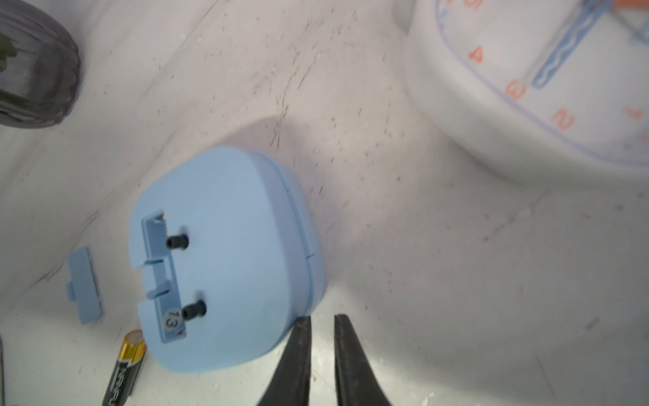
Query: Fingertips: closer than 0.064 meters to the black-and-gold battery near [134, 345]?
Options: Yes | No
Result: No
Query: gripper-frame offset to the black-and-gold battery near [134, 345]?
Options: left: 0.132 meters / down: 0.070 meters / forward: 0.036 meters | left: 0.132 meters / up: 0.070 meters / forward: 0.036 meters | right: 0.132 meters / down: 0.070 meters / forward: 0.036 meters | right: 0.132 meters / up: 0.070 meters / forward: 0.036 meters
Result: left: 0.132 meters / down: 0.070 meters / forward: 0.036 meters
